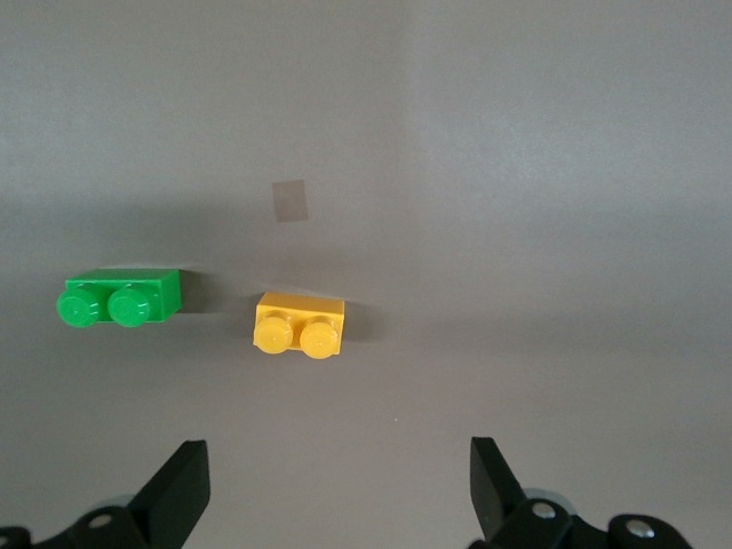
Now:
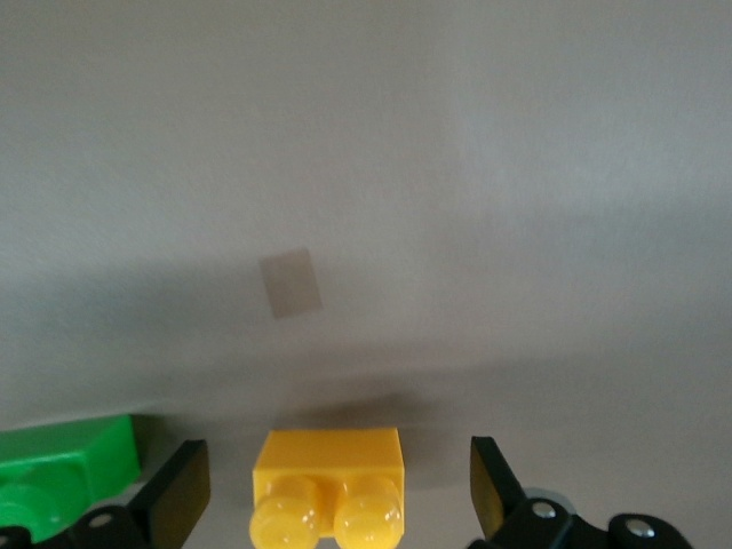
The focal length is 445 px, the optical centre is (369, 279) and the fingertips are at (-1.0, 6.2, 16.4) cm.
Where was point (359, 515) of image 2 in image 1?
[315, 332]
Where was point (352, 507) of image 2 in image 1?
[311, 328]
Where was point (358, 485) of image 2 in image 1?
[316, 319]
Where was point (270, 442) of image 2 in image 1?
[267, 294]
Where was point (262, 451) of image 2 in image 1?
[261, 298]
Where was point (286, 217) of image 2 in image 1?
[291, 159]
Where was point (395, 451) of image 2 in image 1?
[340, 308]
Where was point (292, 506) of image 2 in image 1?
[278, 322]
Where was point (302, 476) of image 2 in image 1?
[285, 311]
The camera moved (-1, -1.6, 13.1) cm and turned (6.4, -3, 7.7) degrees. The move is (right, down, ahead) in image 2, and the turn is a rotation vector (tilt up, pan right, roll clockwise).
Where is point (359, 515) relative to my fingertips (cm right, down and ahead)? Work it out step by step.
In image 1: (315, 332)
Lens distortion: small
Corrected for the turn = (315, 332) rotated by (-6.4, 3, -7.7) degrees = (349, 388)
Shift in y = 388 - 515 = -127 px
Pixels from centre = 388 - 279 = 109 px
Depth = (focal length * move down - pixels from centre * move ahead) / shift = (445 * (-1.6) - 109 * 13.1) / (-127) = (-712 - 1427.9) / (-127) = -2139.9 / (-127) = 16.8 cm
Right of the camera = (x - centre x) * depth / focal length = (359 - 369) * 16.8 / 445 = -0.4 cm
Down from the camera = (y - centre y) * depth / focal length = (515 - 279) * 16.8 / 445 = 8.9 cm
Offset = (right, down, depth) - fingertips = (-0.4, 8.9, 16.8) - (-1.0, 6.2, 16.4) = (0.6, 2.7, 0.4) cm
Would closing now pinch that exact spot? no
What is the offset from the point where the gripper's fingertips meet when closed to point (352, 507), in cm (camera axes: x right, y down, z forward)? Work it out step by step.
In image 1: (311, 328)
Lens distortion: small
Corrected for the turn = (311, 328) rotated by (-6.4, 3, -7.7) degrees = (344, 385)
Shift in y = 385 - 507 = -122 px
Pixels from centre = 385 - 279 = 106 px
Depth = (focal length * move down - pixels from centre * move ahead) / shift = (445 * (-1.6) - 106 * 13.1) / (-122) = (-712 - 1388.6) / (-122) = -2100.6 / (-122) = 17.2 cm
Right of the camera = (x - centre x) * depth / focal length = (352 - 369) * 17.2 / 445 = -0.7 cm
Down from the camera = (y - centre y) * depth / focal length = (507 - 279) * 17.2 / 445 = 8.8 cm
Offset = (right, down, depth) - fingertips = (-0.7, 8.8, 17.2) - (-1.0, 6.2, 16.4) = (0.3, 2.6, 0.8) cm
Would closing now pinch that exact spot? no
